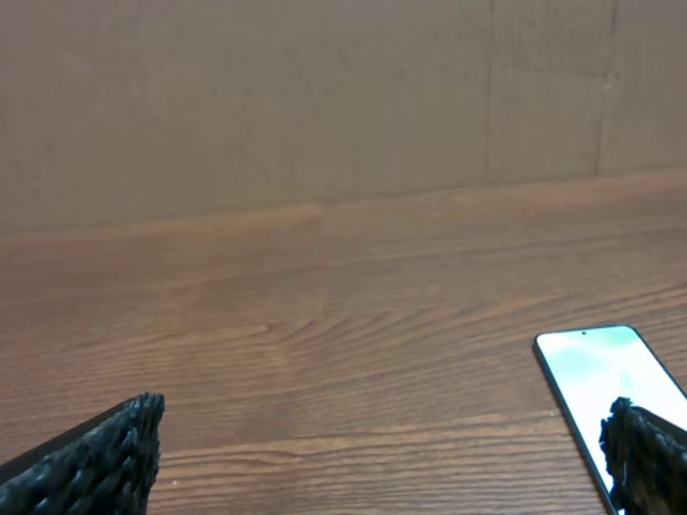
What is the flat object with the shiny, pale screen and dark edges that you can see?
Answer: It looks like a smartphone lying face up.
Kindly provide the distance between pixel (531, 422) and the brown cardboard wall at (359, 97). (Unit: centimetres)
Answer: about 40.8 cm
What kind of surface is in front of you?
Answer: It is a brown surface with a wood-grain pattern.
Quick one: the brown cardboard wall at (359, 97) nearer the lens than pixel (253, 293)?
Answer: no
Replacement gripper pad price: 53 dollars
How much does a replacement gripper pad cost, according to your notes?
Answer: A replacement gripper pad costs 53 dollars.
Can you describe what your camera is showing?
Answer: A smartphone with a bright, reflective screen lies at the right of a brown wood-grain surface, with two dark textured gripper fingers at the lower corners and a plain brown cardboard-like wall behind.
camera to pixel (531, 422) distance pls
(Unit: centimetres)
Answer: about 28.4 cm
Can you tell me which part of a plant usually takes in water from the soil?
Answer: The roots usually take in water from the soil.
